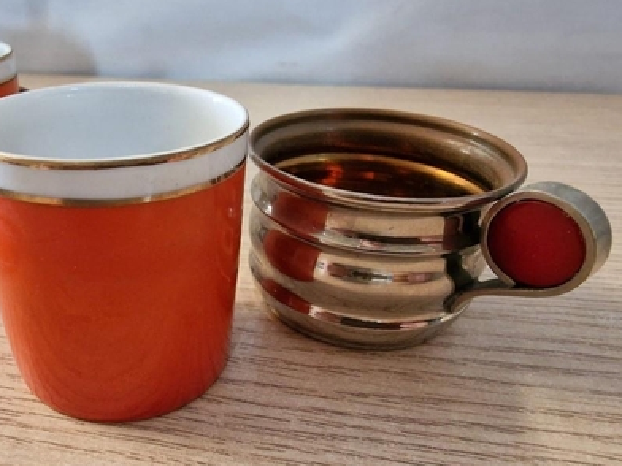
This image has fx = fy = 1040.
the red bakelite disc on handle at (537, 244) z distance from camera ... 232 mm.
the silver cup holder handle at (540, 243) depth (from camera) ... 231 mm.
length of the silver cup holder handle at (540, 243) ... 40 mm.
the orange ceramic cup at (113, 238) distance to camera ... 208 mm.
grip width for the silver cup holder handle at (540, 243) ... 25 mm.
